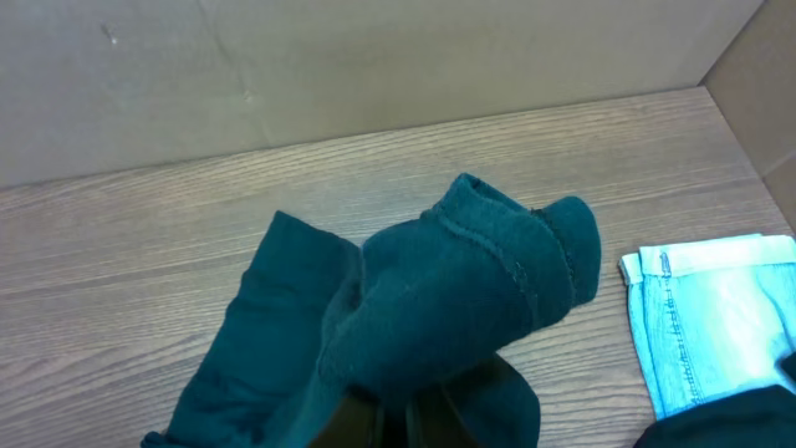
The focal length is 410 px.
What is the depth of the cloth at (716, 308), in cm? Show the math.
Real span ~ 17.5 cm
Endpoints: (706, 242), (730, 394)
Span in pixels = sqrt((730 - 706)**2 + (394 - 242)**2) = 154 px
Depth = focal length * real span / span in pixels = 410 * 17.5 / 154 = 46.6 cm
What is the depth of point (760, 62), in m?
0.51
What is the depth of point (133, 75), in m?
0.45
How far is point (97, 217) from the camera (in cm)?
55.9
